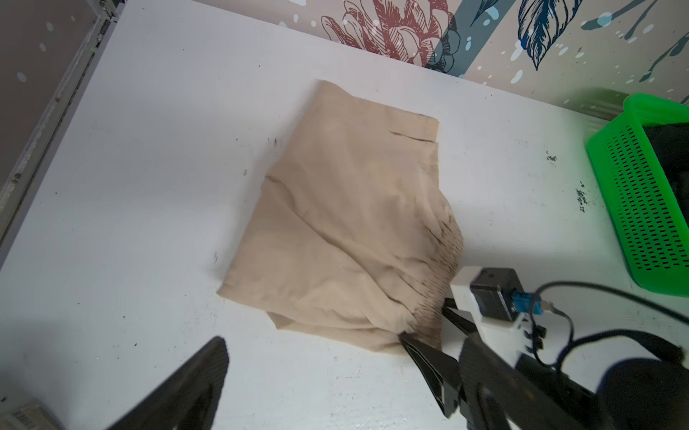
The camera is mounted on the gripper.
| depth order the surface at (317, 31) vs the surface at (211, 241) - farther | The surface at (317, 31) |
| the surface at (312, 187) camera range | 32 centimeters |
| the surface at (262, 142) distance from viewpoint | 34 centimeters |
| closest to lens, the surface at (459, 415) or the surface at (418, 149) | The surface at (459, 415) |
| the surface at (419, 297) depth value | 31 centimeters |
| the surface at (211, 241) / the surface at (317, 31) distance | 38 centimeters |
| the surface at (262, 142) to the surface at (312, 187) straight line | 10 centimeters |
| the surface at (418, 149)–the surface at (419, 297) distance | 22 centimeters |
